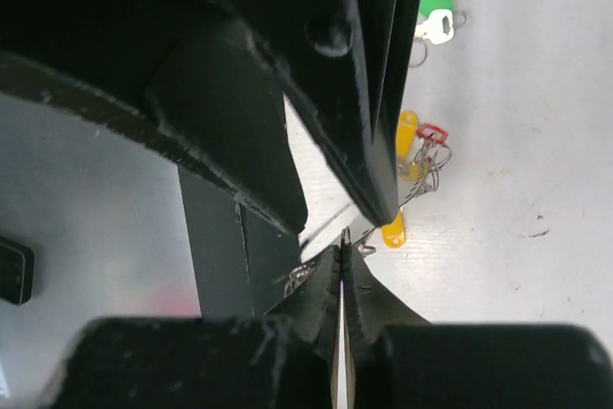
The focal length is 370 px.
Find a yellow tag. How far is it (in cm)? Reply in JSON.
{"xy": [409, 118], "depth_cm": 33.5}
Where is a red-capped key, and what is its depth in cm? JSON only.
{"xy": [431, 132], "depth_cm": 33.4}
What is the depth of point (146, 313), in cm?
44.1
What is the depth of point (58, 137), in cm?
41.3
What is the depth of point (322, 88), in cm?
7.3
